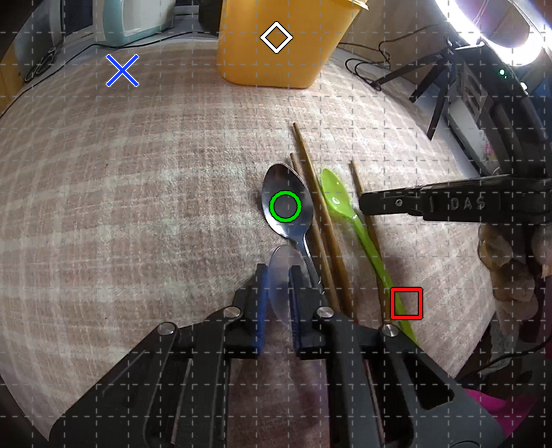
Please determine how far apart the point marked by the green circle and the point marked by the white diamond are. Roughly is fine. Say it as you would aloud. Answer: six inches
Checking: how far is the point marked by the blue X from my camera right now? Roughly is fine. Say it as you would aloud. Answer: seven inches
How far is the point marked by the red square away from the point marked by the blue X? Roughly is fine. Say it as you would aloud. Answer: sixteen inches
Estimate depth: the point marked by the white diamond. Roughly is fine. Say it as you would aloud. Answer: six inches
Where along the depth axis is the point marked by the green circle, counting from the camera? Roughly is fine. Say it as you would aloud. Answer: six inches
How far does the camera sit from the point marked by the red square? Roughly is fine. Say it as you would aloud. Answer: six inches
